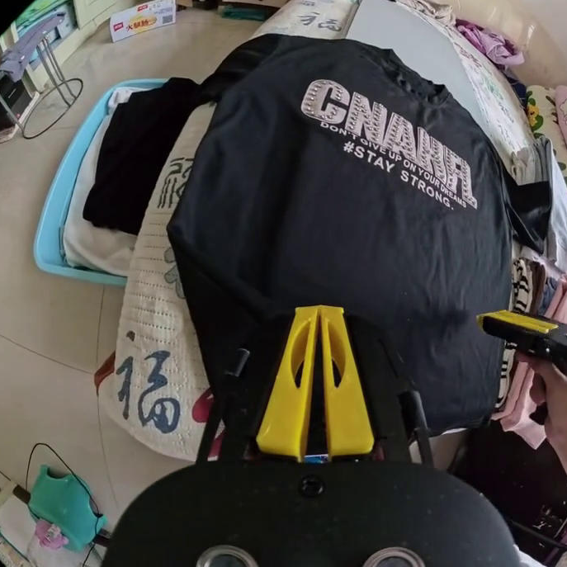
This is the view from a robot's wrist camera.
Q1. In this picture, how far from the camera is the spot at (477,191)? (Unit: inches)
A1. 11.5

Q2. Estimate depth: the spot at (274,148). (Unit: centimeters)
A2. 22.7

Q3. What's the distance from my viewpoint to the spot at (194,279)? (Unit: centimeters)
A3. 18.0

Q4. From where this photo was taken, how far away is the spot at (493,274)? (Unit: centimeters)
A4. 27.8

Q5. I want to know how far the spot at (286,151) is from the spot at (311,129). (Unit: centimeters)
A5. 4.6

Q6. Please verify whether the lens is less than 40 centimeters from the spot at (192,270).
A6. Yes.

